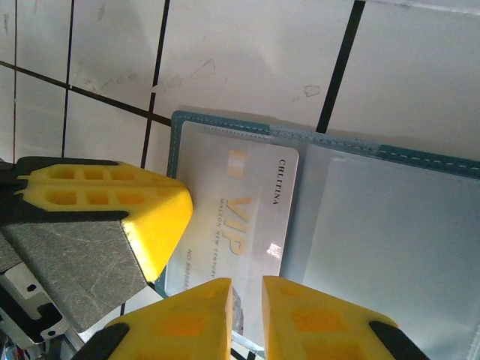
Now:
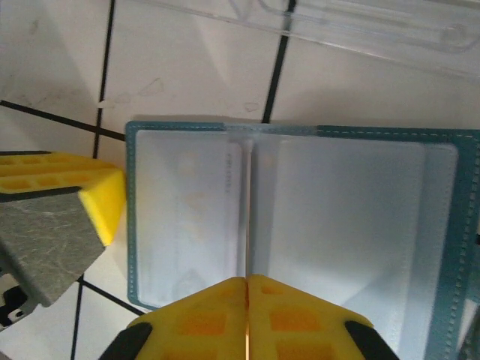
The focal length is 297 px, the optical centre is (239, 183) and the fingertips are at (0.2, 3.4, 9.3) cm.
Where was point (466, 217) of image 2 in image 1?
out of view
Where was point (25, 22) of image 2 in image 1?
[94, 9]
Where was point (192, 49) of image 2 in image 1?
[248, 24]
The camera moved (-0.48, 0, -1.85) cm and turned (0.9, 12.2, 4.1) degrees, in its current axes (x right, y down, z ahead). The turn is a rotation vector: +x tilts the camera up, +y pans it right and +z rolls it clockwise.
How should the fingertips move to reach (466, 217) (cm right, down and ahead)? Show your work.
In image 1: out of view, so can't triangulate
Depth ≈ 10.6 cm
Right of the camera = (x − centre x) × depth ÷ focal length = (466 − 239) × 10.6 ÷ 297 = 8.1 cm
Down from the camera = (y − centre y) × depth ÷ focal length = (217 − 183) × 10.6 ÷ 297 = 1.2 cm
From the fingertips = (right, down, depth) − fingertips = (8.1, 1.2, 10.6) − (0.2, 3.4, 9.3) = (7.9, -2.2, 1.3) cm
Is that point where the fingertips would close? no
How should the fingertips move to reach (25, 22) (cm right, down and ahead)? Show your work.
In image 1: (94, 9)
Lens distortion: small
Without the rotation = (94, 9) rotated by (-0.9, -12.2, -4.1) degrees = (-7, 5)
Disparity in x = -7 − 25 = -32 px
Pixels from centre = -7 − 239 = -246 px
Depth = (focal length × move right − pixels from centre × move ahead) ÷ disparity = (297 × (-0.48) − (-246) × (-1.85)) ÷ (-32) = (-142.56 − 455.1) ÷ (-32) = -597.66 ÷ (-32) = 18.7 cm
Right of the camera = (x − centre x) × depth ÷ focal length = (25 − 239) × 18.7 ÷ 297 = -13.5 cm
Down from the camera = (y − centre y) × depth ÷ focal length = (22 − 183) × 18.7 ÷ 297 = -10.1 cm
From the fingertips = (right, down, depth) − fingertips = (-13.5, -10.1, 18.7) − (0.2, 3.4, 9.3) = (-13.7, -13.5, 9.4) cm
Is that point where the fingertips would close? no
